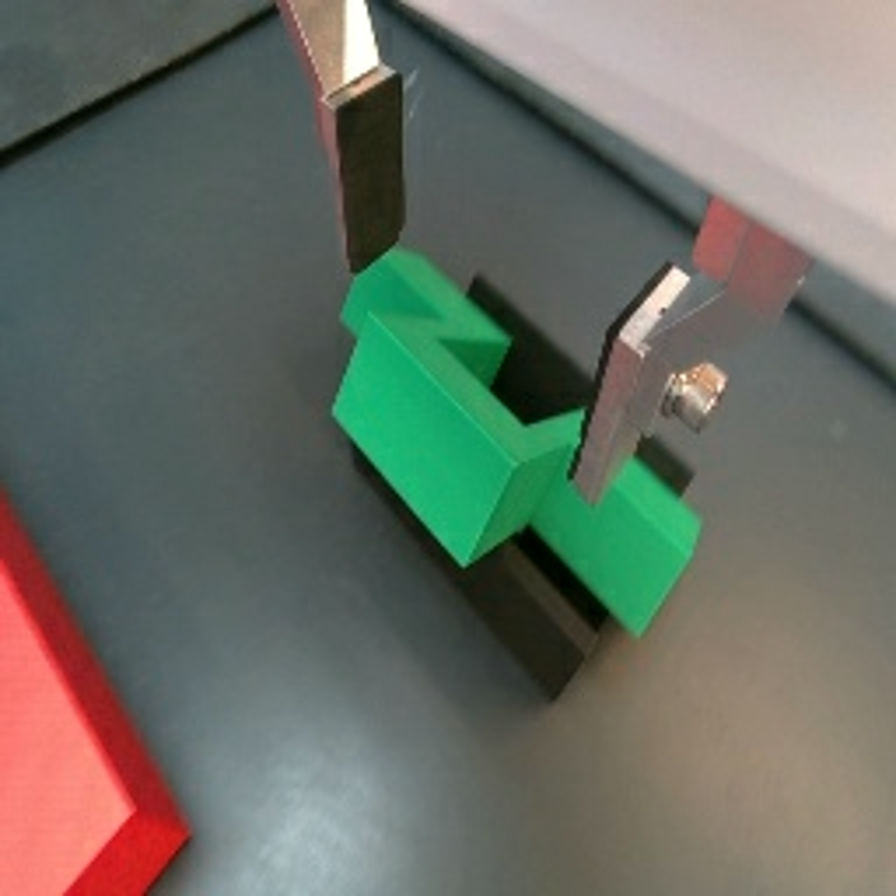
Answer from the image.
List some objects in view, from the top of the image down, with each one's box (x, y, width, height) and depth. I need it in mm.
- green plastic block: [332, 248, 368, 386]; 169 mm
- red block: [0, 497, 189, 399]; 150 mm

